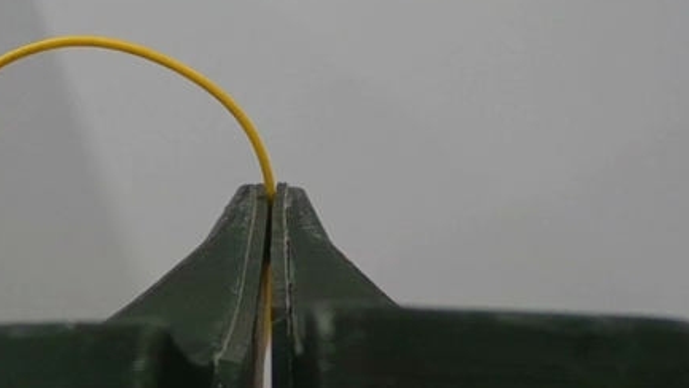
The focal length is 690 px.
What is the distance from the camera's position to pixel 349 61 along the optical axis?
404 mm

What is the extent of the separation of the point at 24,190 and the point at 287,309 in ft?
1.81

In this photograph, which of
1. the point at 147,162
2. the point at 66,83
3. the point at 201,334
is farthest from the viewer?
the point at 66,83

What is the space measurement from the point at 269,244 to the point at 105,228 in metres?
0.44

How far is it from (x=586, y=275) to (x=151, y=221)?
0.29 m

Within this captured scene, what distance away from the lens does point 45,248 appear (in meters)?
0.56

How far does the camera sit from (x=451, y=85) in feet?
1.23

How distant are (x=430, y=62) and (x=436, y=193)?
0.235ft

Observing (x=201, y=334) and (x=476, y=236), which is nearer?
(x=201, y=334)

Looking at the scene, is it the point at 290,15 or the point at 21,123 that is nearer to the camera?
the point at 290,15

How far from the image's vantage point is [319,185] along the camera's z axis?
16.46 inches

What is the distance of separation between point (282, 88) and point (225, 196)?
0.285 feet

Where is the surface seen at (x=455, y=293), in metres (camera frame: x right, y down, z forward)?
(0.058, 0.052, 0.381)

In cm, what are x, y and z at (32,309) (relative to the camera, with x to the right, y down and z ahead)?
(-26.5, 9.9, 56.7)

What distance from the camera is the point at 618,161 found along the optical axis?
338 millimetres

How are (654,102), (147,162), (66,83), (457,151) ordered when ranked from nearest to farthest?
(654,102)
(457,151)
(147,162)
(66,83)

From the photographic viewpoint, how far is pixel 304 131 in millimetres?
421

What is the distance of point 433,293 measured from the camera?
387 mm

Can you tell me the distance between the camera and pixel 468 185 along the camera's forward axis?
1.227 ft

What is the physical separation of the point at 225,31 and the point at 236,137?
72 mm

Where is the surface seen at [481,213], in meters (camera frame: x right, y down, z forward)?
(0.070, 0.009, 0.371)

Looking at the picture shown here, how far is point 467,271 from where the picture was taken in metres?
0.38

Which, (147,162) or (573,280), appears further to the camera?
(147,162)
